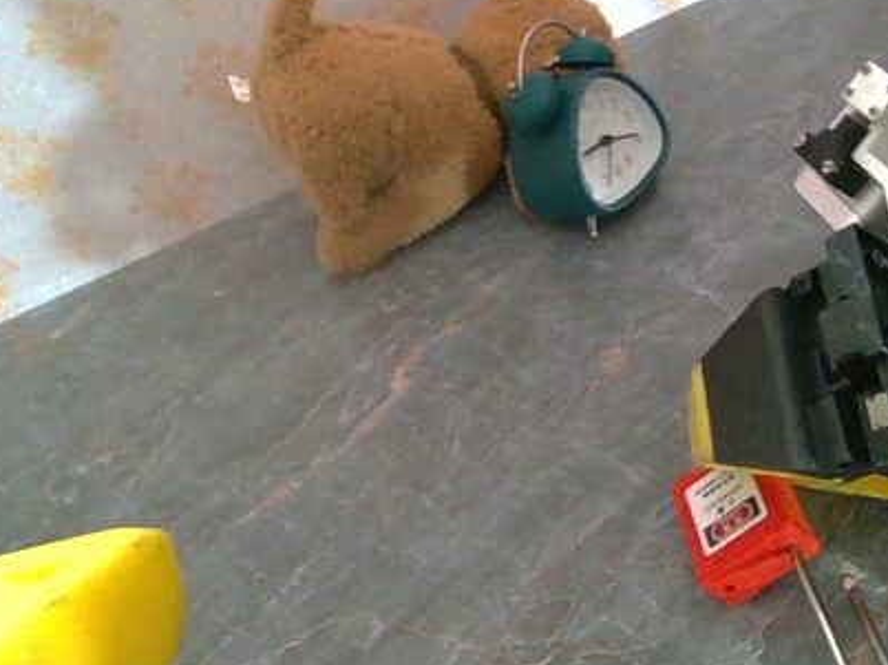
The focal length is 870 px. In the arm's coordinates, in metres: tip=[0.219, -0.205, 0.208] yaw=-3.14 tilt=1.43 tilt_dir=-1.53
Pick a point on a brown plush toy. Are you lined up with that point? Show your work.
Brown plush toy: pixel (381, 111)
Spot straight below the gripper: below the image
Offset right in the image ≈ -0.145 m
Offset up in the image ≈ 0.392 m
Image right, in the arm's axes = (cos(yaw), sin(yaw)) = (cos(-3.14), sin(-3.14)) = (-1.000, -0.002)
Image up, in the arm's axes = (-sin(yaw), cos(yaw)) = (0.002, -1.000)
Move = offset right * image right + offset up * image up = -0.145 * (-1.000, -0.002) + 0.392 * (0.002, -1.000) = (0.146, -0.392) m
Goal = tip + move = (0.219, -0.205) + (0.146, -0.392) = (0.365, -0.597) m
Distance to move = sqrt(0.146^2 + (-0.392)^2) = 0.418 m
Lined up (within 0.02 m)? 0.418 >= 0.02, so no
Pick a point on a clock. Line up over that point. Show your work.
Clock: pixel (588, 144)
Spot straight below the gripper: below the image
Offset right in the image ≈ -0.033 m
Offset up in the image ≈ 0.380 m
Image right, in the arm's axes = (cos(yaw), sin(yaw)) = (cos(-3.14), sin(-3.14)) = (-1.000, -0.002)
Image up, in the arm's axes = (-sin(yaw), cos(yaw)) = (0.002, -1.000)
Move = offset right * image right + offset up * image up = -0.033 * (-1.000, -0.002) + 0.380 * (0.002, -1.000) = (0.034, -0.380) m
Goal = tip + move = (0.219, -0.205) + (0.034, -0.380) = (0.253, -0.585) m
Distance to move = sqrt(0.034^2 + (-0.380)^2) = 0.382 m
Already lined up (within 0.02 m)? 0.382 >= 0.02, so no
